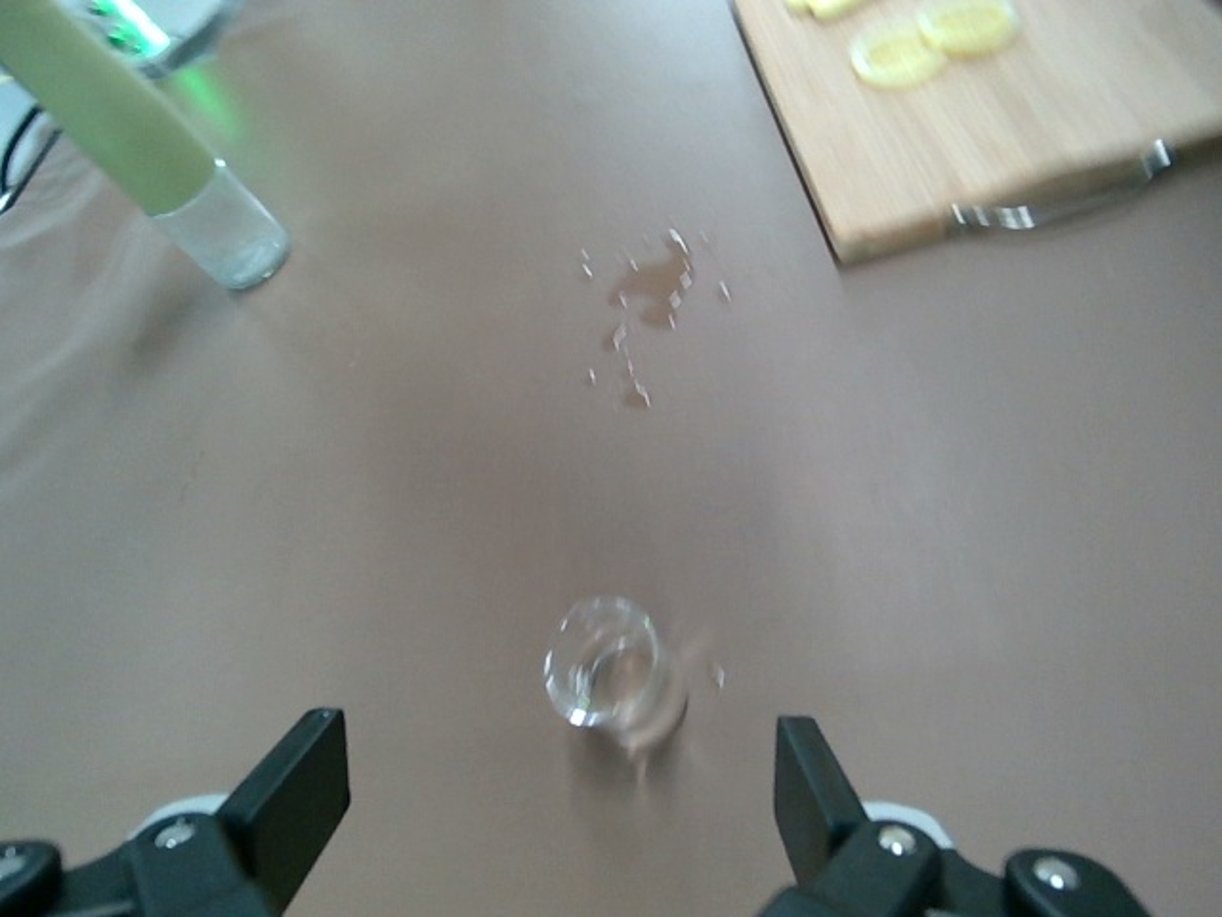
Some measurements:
Would the cup located at (613, 682) make it through a 0.02 m-wide passage? True or false?
Answer: false
Tell me how far it is between the wooden cutting board located at (1054, 115) and the cup located at (613, 682). I need it in meters.
Answer: around 0.397 m
Please report the distance between the lens and the cup located at (613, 682). I need it in meters.
Answer: around 0.336 m
